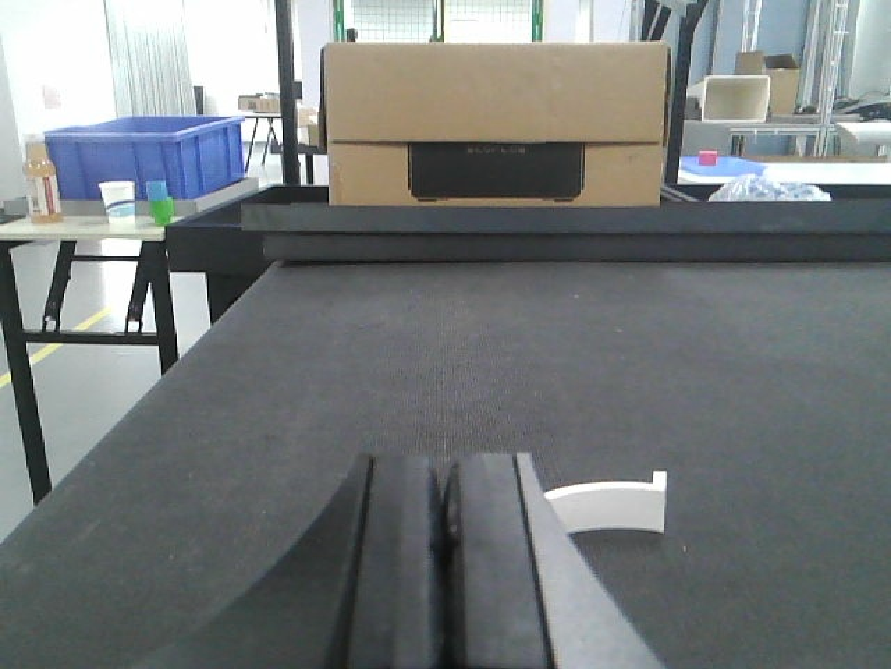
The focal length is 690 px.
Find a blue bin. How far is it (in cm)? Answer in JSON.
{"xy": [192, 152], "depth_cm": 145.9}
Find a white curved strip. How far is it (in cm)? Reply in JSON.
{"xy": [610, 505], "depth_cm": 38.8}
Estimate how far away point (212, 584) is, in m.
0.348
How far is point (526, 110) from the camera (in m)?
0.914
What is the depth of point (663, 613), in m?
0.327
